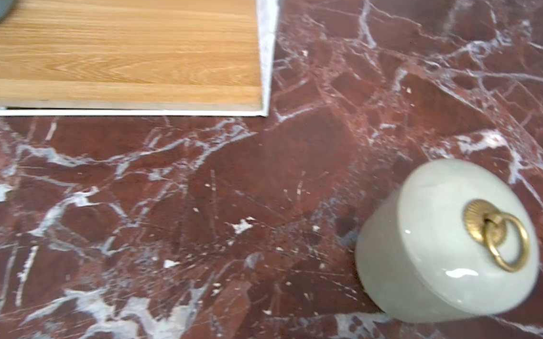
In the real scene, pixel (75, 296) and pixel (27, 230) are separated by 51 millimeters, point to point.
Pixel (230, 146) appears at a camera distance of 253 millimeters.
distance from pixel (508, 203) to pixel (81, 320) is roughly 241 millimeters
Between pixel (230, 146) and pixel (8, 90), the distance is 154 millimeters.
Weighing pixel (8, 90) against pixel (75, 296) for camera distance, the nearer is pixel (75, 296).
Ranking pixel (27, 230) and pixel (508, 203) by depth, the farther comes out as pixel (27, 230).
